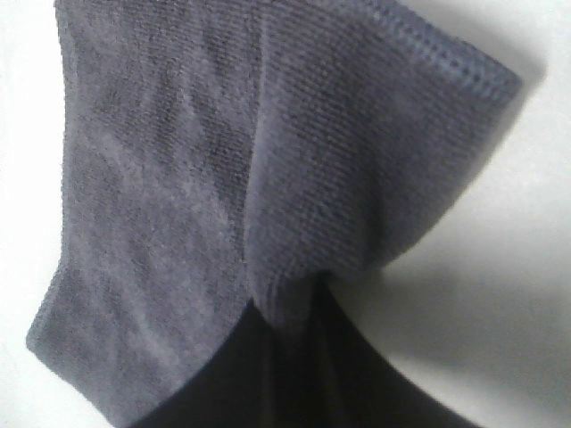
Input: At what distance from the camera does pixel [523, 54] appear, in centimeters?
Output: Approx. 7.3 centimeters.
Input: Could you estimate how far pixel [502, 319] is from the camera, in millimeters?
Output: Approx. 80 millimeters.
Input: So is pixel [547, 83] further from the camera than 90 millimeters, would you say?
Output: No.
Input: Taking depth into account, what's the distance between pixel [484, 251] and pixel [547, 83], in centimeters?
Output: Approx. 3.0 centimeters.
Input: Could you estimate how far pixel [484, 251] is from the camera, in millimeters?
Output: Approx. 80 millimeters.
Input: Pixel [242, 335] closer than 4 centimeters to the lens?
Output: No.
